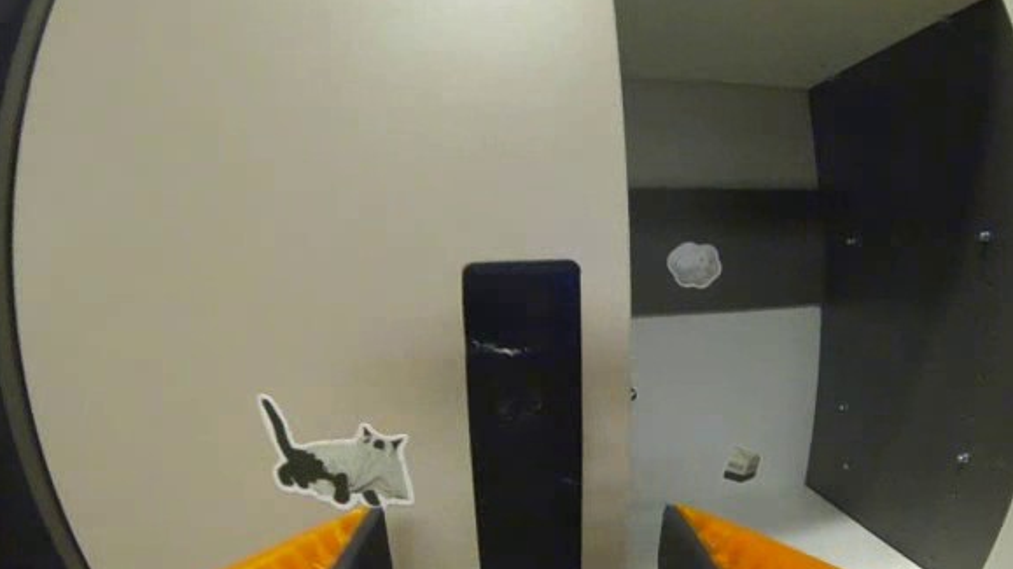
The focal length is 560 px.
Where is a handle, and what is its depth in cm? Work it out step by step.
Pixel: (523, 454)
Edges: (470, 457), (582, 455)
Size in the image = sqrt((582 - 470)^2 + (457 - 455)^2) = 112 px
True size: about 2.8 cm
Depth = focal length * true size / size in the image = 560 * 2.8 / 112 = 14.0 cm
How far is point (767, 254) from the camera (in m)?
0.508
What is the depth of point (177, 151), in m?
0.160
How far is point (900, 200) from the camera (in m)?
0.358
